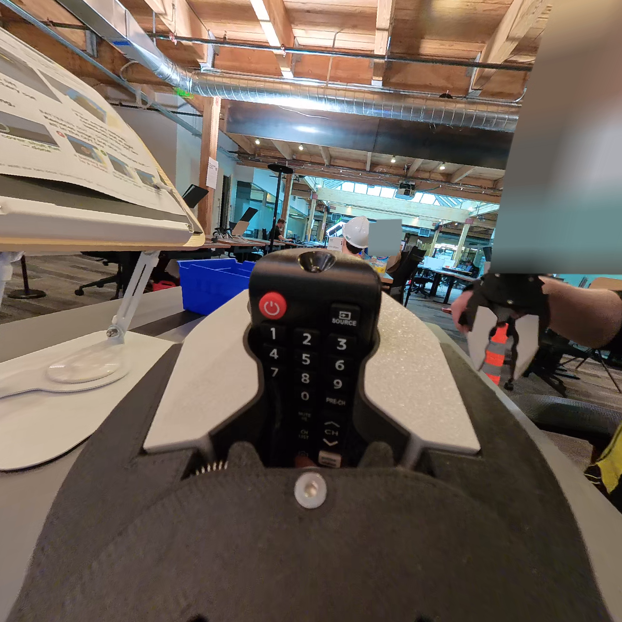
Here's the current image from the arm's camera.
Need to know the nearer one: point column 588, row 544 or point column 598, row 497.
(1) point column 598, row 497 (2) point column 588, row 544
2
Point column 208, row 20 vs point column 122, row 218: is the first one nearer the camera?
(1) No (2) Yes
1
Please tell me the depth of point column 29, row 40 as seen from the camera.
(1) 348 inches (2) 160 inches
2
Need depth of point column 132, row 373 from the camera.
(1) 8 inches (2) 4 inches (3) 12 inches (4) 6 inches
3
Give me the depth of point column 360, row 373.
(1) 3 inches (2) 1 inch (3) 2 inches (4) 6 inches
1
